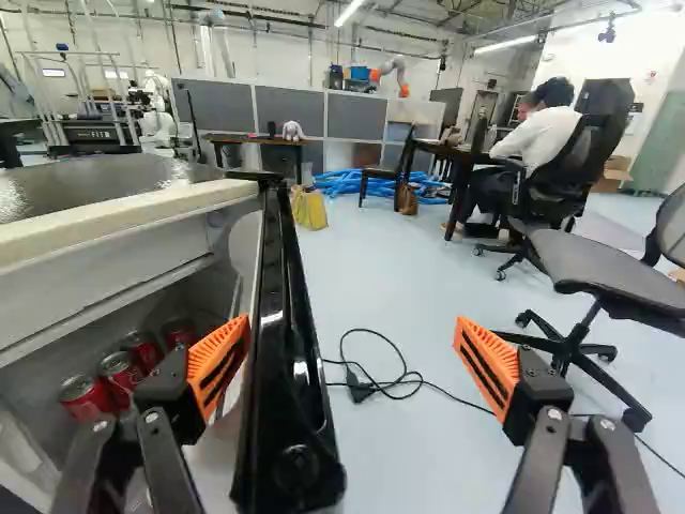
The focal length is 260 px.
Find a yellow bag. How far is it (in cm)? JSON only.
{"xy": [307, 202], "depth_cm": 230.1}
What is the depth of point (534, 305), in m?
1.598
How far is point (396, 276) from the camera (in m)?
1.777
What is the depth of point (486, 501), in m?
0.723
